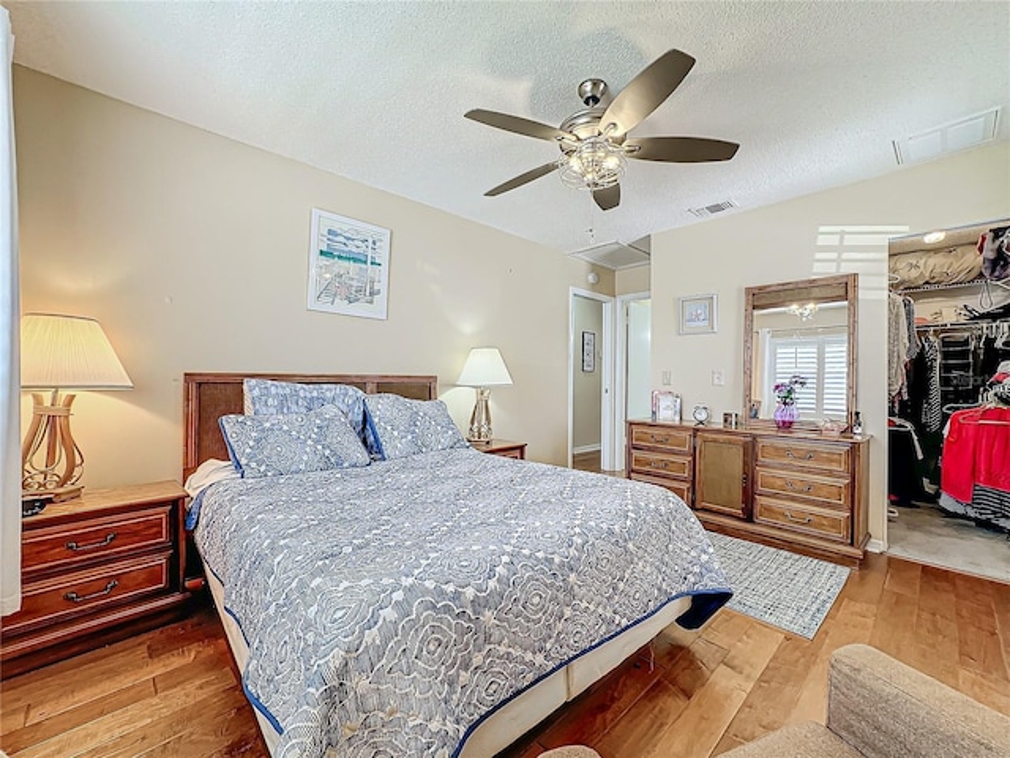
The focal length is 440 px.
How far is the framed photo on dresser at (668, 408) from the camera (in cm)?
406.6
